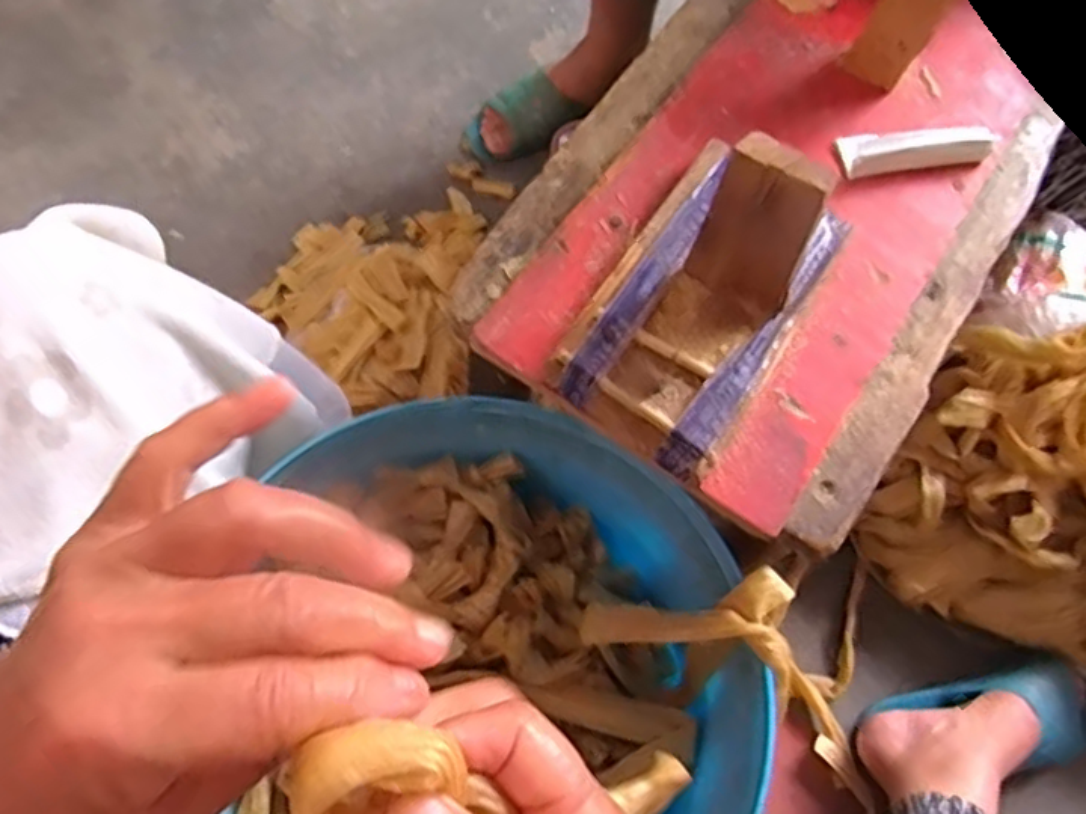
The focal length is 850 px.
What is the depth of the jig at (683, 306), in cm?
38.2
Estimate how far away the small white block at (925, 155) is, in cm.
46.4
